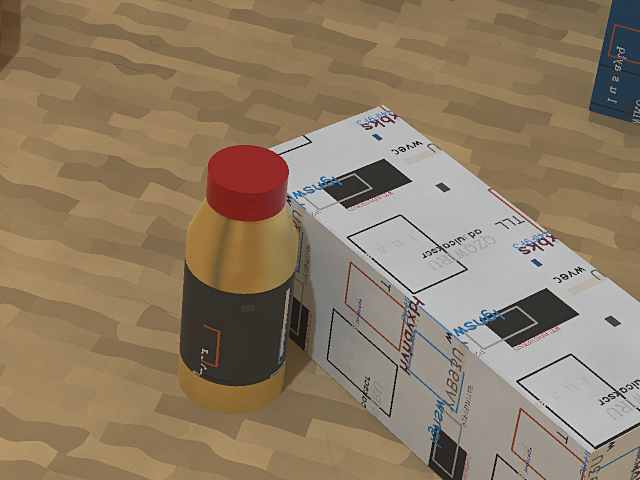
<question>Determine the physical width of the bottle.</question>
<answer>~42 mm</answer>
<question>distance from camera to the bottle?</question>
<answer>~707 mm</answer>
